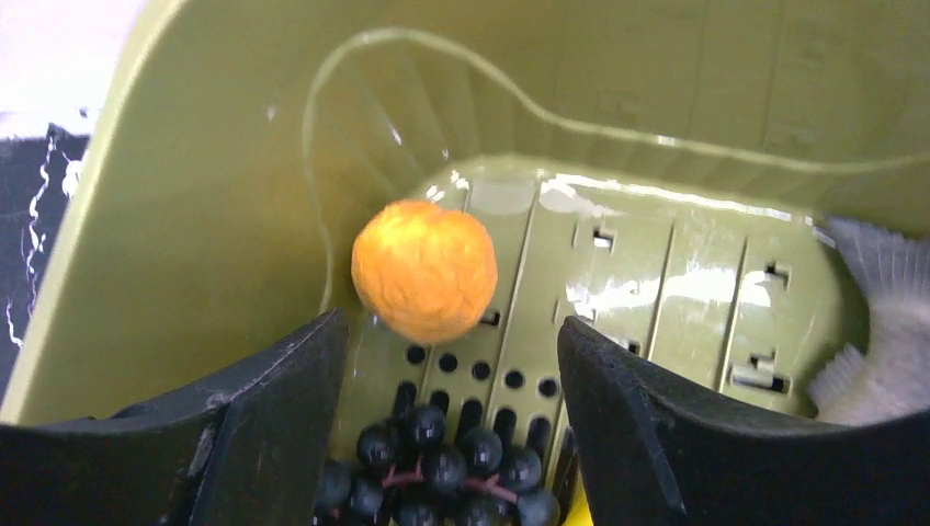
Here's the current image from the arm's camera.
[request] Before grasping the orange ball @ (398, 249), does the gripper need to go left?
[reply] Yes.
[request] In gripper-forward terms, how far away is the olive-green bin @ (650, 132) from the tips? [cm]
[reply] The forward distance from the fingertips along the gripper's axis to the olive-green bin @ (650, 132) is 7.1 cm.
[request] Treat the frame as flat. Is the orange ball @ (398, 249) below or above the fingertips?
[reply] In the frame, the orange ball @ (398, 249) is above the fingertips.
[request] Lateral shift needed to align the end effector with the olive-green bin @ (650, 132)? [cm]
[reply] The side-to-side move that centers the gripper on the olive-green bin @ (650, 132) is 7.4 cm right.
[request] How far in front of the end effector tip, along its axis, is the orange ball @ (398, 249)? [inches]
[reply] The gripper's remaining advance to be level with the orange ball @ (398, 249) is 1.0 in.
